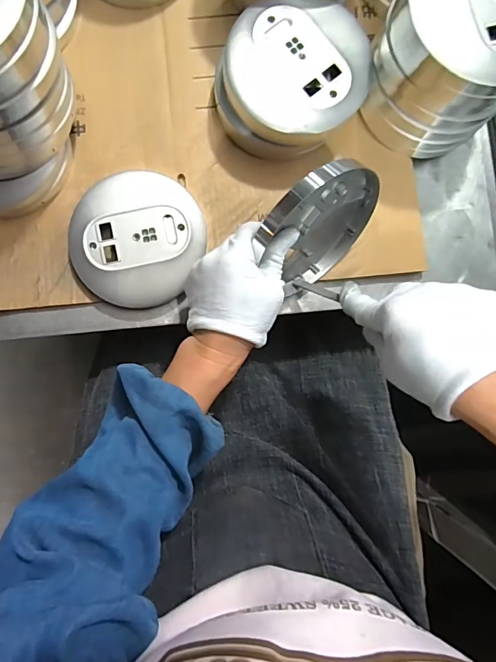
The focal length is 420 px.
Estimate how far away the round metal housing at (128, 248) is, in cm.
40.9
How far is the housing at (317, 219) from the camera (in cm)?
37.3
